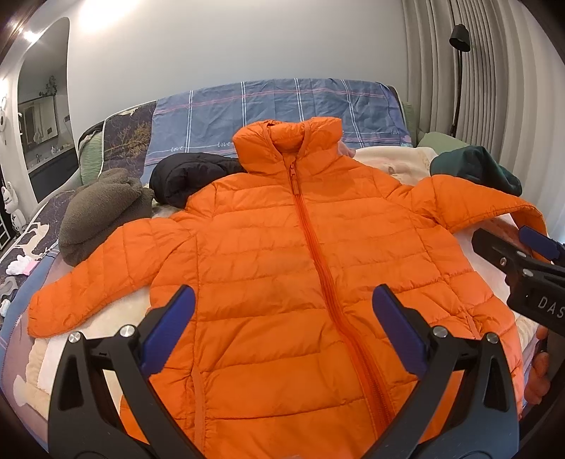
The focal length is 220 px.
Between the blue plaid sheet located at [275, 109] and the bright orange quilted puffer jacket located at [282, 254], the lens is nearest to the bright orange quilted puffer jacket.
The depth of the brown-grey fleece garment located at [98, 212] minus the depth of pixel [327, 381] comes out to 0.165 metres.
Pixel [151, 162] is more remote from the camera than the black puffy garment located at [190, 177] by 0.501 metres.
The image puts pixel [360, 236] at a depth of 0.310 metres.
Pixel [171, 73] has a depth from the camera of 0.953 metres.
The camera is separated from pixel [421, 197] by 0.344 metres.
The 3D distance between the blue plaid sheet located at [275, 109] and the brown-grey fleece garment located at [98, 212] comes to 0.998 metres.
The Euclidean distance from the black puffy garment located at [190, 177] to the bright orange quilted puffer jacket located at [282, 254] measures 0.262 metres.
